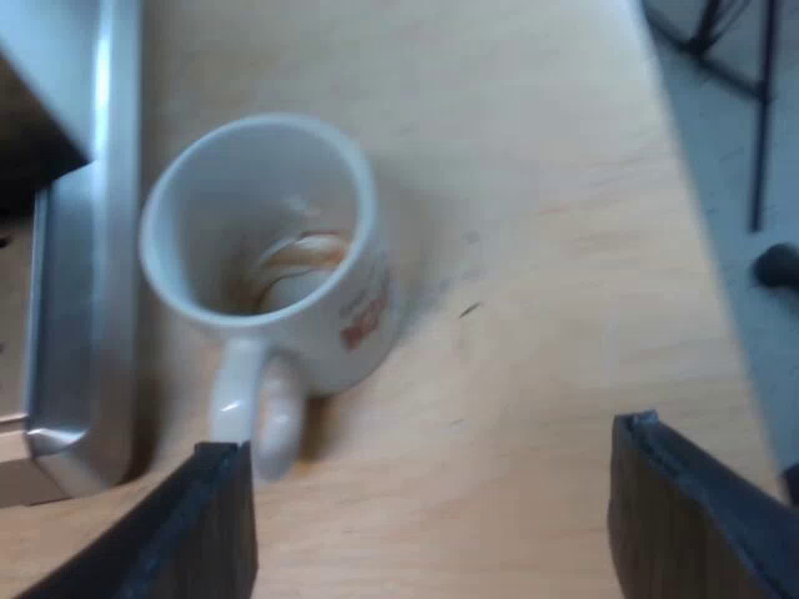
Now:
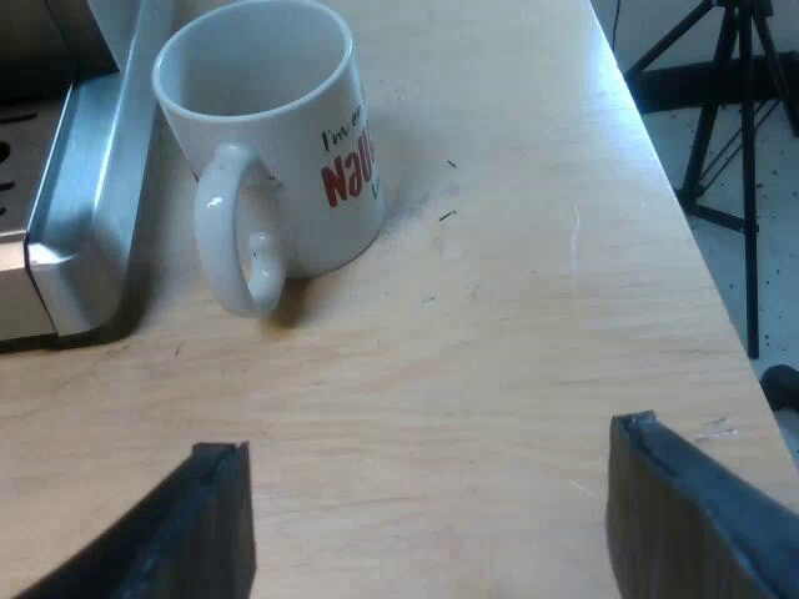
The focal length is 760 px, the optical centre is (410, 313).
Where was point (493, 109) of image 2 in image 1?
[512, 158]
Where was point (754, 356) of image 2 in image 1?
[757, 228]
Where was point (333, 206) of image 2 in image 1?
[352, 349]
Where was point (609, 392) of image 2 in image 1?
hidden
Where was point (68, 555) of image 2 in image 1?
out of view
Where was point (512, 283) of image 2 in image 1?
[543, 402]
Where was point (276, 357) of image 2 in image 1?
[302, 499]
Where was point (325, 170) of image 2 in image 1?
[343, 330]
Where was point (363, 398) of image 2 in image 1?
[397, 550]
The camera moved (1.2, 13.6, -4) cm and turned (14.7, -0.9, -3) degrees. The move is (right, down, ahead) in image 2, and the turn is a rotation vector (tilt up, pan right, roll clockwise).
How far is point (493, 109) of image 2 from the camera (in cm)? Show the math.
Match in image 1: (512, 158)
Lens distortion: small
Corrected for the turn = (512, 158) rotated by (-14.7, 0.9, 3) degrees = (525, 361)
Shift in y = 361 - 109 = 252 px
Pixels from centre = 361 - 313 = 48 px
Depth = (focal length * move down - pixels from centre * move ahead) / shift = (760 * 13.6 - 48 * (-4)) / 252 = (10336 - (-192)) / 252 = 10528 / 252 = 41.8 cm
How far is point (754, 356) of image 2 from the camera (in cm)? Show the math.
Match in image 1: (757, 228)
Lens distortion: small
Corrected for the turn = (757, 228) rotated by (-14.7, 0.9, 3) degrees = (773, 443)
Shift in y = 443 - 356 = 87 px
Pixels from centre = 443 - 313 = 130 px
Depth = (focal length * move down - pixels from centre * move ahead) / shift = (760 * 13.6 - 130 * (-4)) / 87 = (10336 - (-520)) / 87 = 10856 / 87 = 124.8 cm
